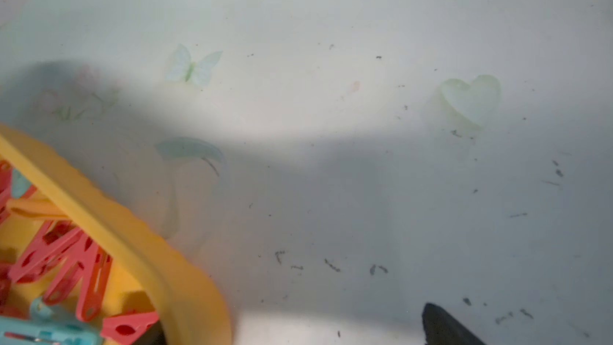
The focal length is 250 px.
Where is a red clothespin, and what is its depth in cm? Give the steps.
Pixel: (89, 262)
Edge pixels: (61, 266), (104, 290)
Apparent span = sqrt((104 - 61)**2 + (290 - 266)**2) = 49 px
Real span ~ 3.2 cm
Depth = focal length * real span / apparent span = 250 * 3.2 / 49 = 16.3 cm
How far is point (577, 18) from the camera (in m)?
0.16
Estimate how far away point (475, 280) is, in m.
0.13
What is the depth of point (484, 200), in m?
0.14
